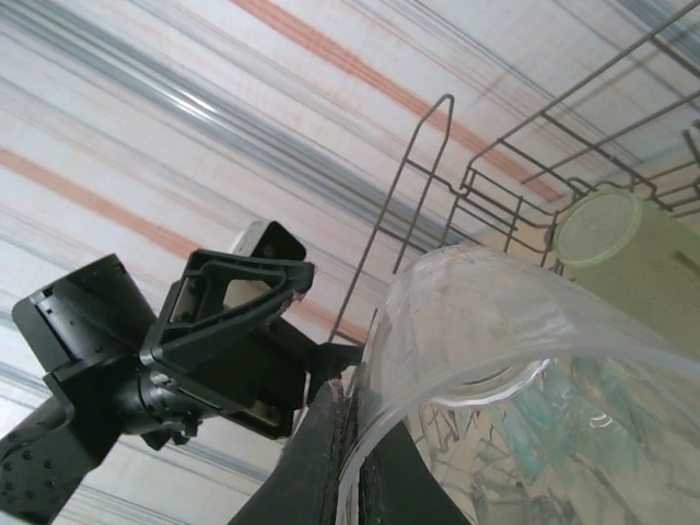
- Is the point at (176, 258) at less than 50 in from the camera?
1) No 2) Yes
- 2
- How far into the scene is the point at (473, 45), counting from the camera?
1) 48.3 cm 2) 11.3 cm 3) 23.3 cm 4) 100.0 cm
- 1
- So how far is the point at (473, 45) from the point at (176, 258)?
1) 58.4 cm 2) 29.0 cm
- 1
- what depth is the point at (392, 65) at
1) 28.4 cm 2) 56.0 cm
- 2
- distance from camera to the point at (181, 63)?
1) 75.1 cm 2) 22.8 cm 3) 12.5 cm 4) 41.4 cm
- 1
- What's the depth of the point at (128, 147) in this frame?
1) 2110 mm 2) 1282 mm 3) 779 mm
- 3
